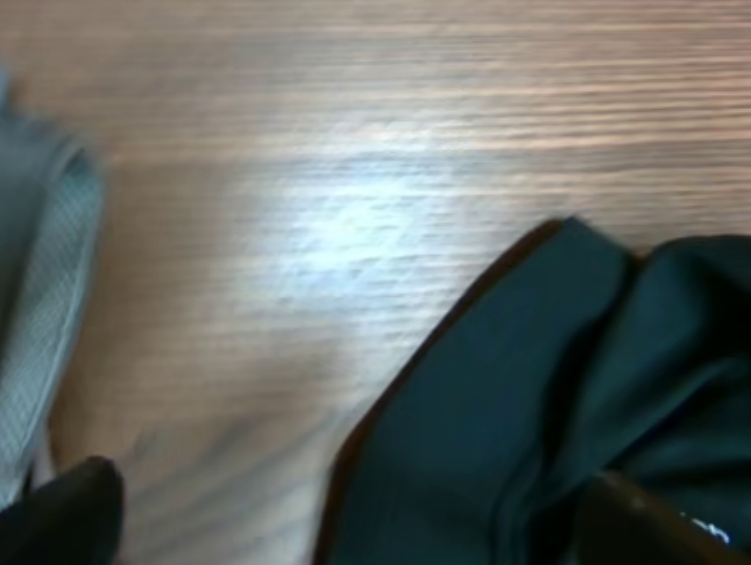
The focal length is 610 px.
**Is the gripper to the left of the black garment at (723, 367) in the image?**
Yes

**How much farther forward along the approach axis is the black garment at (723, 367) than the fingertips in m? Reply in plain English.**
Estimated 0.109 m.

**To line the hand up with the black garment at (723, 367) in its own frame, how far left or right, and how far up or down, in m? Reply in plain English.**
You'd move 0.132 m to the right and 0.052 m down.

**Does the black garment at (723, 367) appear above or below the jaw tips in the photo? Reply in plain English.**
The black garment at (723, 367) appears above the jaw tips in the photo.

